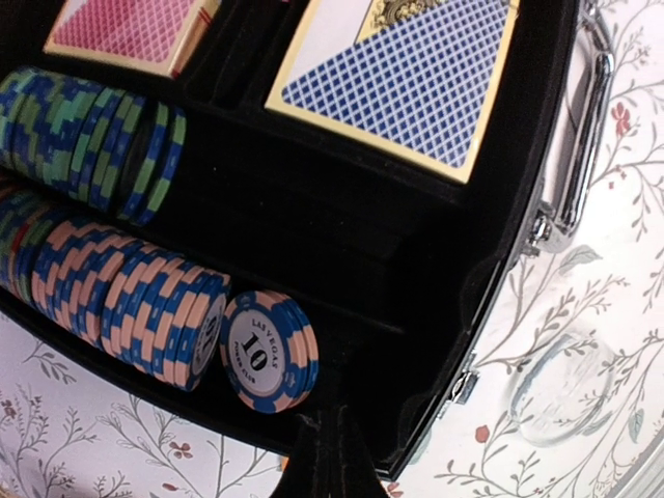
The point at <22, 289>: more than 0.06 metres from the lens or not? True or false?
True.
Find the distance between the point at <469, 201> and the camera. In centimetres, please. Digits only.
10.1
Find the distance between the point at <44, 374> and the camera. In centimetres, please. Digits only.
13.6
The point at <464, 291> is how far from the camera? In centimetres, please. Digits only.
9.6
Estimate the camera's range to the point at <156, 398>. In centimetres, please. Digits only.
9.9
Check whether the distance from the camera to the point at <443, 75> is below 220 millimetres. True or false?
True.
